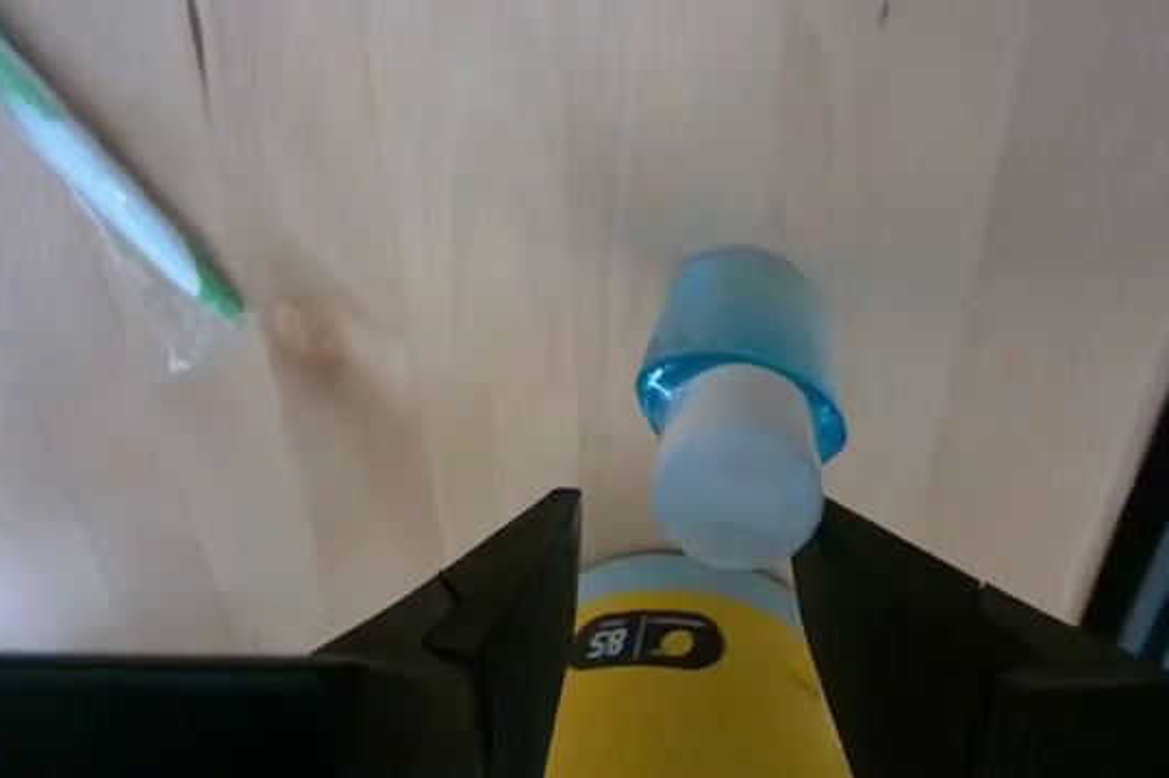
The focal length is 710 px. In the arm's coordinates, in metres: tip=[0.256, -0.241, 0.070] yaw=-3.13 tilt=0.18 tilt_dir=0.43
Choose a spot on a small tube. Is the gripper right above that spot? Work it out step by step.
Small tube: pixel (733, 459)
Going straight down, the gripper lands at: (684, 520)
Gap right in the picture ≈ 0.007 m
Gap up in the picture ≈ 0.018 m
Picture right, in the arm's axes = (cos(yaw), sin(yaw)) = (cos(-3.13), sin(-3.13)) = (-1.000, -0.012)
Picture up, in the arm's axes = (-sin(yaw), cos(yaw)) = (0.012, -1.000)
Move = gap right * picture right + gap up * picture up = 0.007 * (-1.000, -0.012) + 0.018 * (0.012, -1.000) = (-0.007, -0.018) m
New position = tip + move = (0.256, -0.241) + (-0.007, -0.018) = (0.249, -0.259) m
Distance to move = sqrt((-0.007)^2 + (-0.018)^2) = 0.019 m
Lined up (within 0.02 m)? 0.019 < 0.02, so yes
